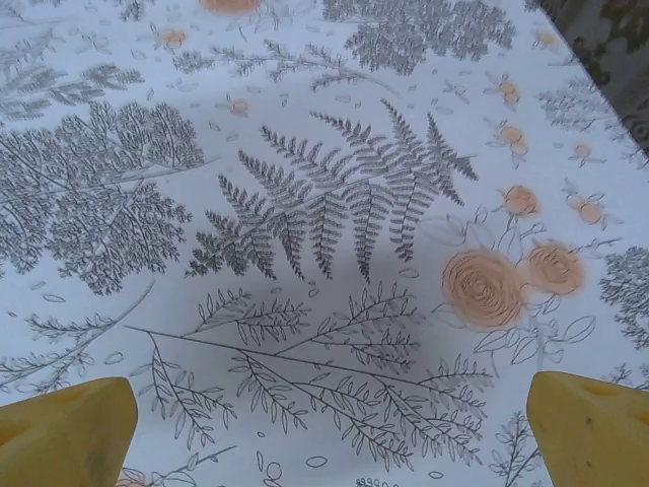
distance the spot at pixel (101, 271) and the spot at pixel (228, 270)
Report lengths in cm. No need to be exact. about 6 centimeters
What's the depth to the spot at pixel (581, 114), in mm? about 241 millimeters
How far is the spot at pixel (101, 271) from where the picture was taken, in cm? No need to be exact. about 17 centimeters
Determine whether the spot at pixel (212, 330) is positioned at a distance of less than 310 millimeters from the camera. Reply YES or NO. YES
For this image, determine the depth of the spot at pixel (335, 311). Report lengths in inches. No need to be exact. about 7 inches
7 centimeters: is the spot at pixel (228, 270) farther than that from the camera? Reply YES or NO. YES
